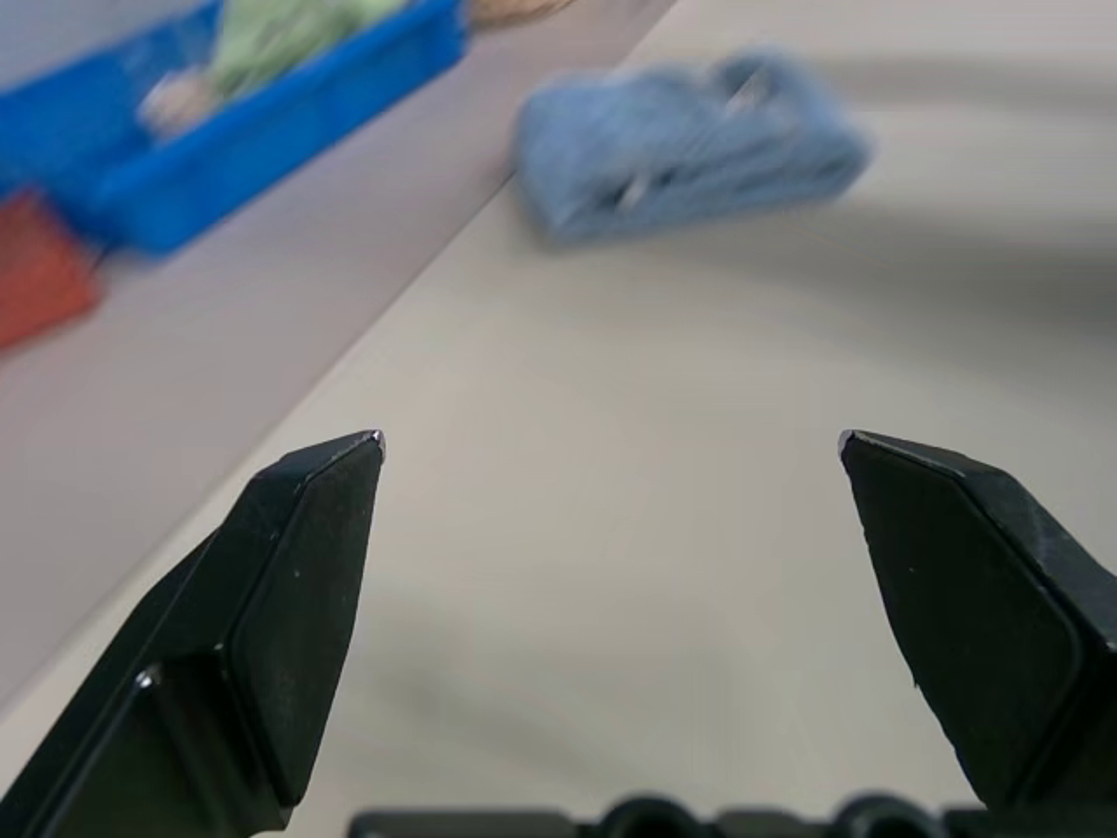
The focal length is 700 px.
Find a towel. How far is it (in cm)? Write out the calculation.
Pixel: (690, 147)
Opposite edges: (516, 172), (842, 111)
Apparent span = √((842 - 516)² + (172 - 111)²) = 332 px
True span ≈ 18.3 cm
Depth = focal length · true span / apparent span = 700 · 18.3 / 332 = 38.6 cm
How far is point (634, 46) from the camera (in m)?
0.516
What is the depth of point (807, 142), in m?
0.355
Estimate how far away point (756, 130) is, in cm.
36.1
